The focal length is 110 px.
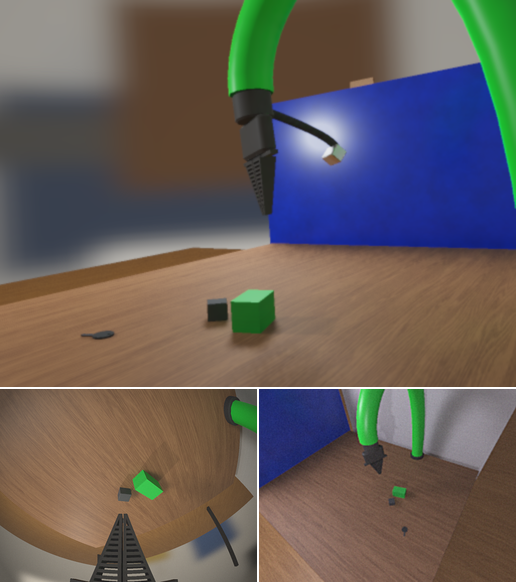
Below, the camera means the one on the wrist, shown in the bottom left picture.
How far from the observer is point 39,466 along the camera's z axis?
0.211 metres

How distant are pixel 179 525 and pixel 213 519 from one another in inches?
28.99

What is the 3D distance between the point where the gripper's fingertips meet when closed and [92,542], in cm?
51.3

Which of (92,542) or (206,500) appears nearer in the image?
(206,500)

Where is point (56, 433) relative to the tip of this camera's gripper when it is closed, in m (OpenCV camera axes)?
(-0.144, -0.147, 0.037)

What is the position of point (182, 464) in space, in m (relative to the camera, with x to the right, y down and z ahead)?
(0.148, -0.056, 0.267)

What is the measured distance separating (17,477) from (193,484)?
57.6 cm

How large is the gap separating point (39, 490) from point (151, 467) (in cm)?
33.6

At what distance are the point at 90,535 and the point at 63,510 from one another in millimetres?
214

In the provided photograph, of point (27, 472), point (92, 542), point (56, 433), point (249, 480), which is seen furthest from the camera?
point (92, 542)

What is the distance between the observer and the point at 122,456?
9.24 inches

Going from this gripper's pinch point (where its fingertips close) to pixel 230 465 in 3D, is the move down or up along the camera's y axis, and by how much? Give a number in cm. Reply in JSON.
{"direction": "up", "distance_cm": 11.9}

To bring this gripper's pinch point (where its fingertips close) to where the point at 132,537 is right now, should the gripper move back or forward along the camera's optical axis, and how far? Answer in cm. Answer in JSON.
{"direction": "back", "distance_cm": 3.0}

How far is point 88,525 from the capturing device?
40.0 centimetres

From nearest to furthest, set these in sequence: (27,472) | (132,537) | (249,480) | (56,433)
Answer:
(132,537), (56,433), (27,472), (249,480)

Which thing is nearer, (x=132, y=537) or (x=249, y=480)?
(x=132, y=537)

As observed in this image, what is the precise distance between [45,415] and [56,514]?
0.334 metres

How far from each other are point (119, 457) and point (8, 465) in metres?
0.348

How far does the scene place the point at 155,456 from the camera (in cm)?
24.4

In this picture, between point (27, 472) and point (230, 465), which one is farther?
point (230, 465)

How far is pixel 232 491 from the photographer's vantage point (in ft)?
5.282

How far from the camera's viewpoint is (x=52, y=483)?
250 mm

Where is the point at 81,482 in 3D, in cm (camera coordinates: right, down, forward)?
(-12.1, -0.8, 26.4)

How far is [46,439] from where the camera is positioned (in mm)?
175

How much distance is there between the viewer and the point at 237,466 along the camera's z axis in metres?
0.335

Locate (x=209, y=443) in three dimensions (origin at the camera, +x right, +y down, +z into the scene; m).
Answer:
(0.225, -0.116, 0.229)

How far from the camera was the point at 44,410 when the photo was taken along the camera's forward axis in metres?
0.134
